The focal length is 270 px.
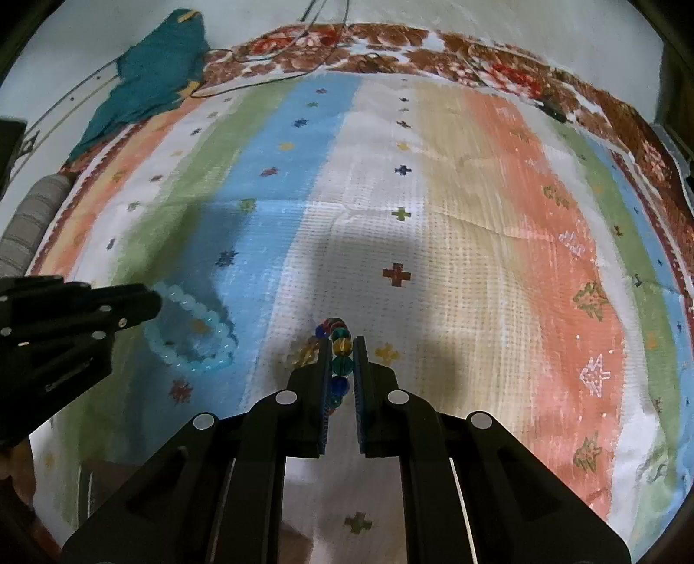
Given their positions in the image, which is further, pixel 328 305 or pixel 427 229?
pixel 427 229

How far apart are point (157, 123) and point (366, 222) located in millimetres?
566

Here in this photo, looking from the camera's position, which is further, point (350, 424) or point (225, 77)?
point (225, 77)

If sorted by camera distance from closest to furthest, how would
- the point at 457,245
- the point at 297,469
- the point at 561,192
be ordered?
the point at 297,469
the point at 457,245
the point at 561,192

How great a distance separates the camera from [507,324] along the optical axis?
0.17 m

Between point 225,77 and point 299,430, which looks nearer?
point 299,430

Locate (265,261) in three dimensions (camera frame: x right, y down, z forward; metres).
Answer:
(-0.064, -0.017, 0.205)

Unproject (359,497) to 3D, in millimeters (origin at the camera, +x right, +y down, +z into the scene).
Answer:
(8, 127, 120)

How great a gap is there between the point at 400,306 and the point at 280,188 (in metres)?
0.17

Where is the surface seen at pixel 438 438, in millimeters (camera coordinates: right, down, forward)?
(25, 42, 60)

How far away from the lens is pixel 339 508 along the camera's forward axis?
0.385 ft

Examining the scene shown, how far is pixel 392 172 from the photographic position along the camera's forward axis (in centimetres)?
24.5

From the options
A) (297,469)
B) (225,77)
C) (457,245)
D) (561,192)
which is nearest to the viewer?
(297,469)

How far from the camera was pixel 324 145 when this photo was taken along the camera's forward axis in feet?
0.92

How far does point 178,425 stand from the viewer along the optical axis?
0.474 ft

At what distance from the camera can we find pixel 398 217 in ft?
0.70

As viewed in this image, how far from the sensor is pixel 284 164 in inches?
10.52

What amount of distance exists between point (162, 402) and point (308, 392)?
153 mm

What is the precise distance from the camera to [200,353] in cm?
17.2

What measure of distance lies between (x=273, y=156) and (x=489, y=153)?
26.3cm

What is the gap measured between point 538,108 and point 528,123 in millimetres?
142

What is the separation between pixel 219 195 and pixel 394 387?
259mm

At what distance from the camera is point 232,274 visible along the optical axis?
203mm
